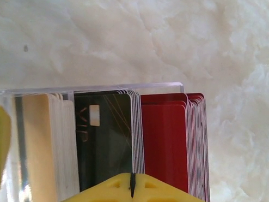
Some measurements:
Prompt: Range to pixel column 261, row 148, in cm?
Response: About 26.3 cm.

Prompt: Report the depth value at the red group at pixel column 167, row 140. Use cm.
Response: About 11.7 cm.

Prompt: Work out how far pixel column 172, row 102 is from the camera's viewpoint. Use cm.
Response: About 11.8 cm.

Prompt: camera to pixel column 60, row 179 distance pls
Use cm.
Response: About 10.9 cm.

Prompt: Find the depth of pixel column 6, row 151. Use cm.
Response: About 8.9 cm.

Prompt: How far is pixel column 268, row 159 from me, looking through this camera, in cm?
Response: About 26.9 cm.

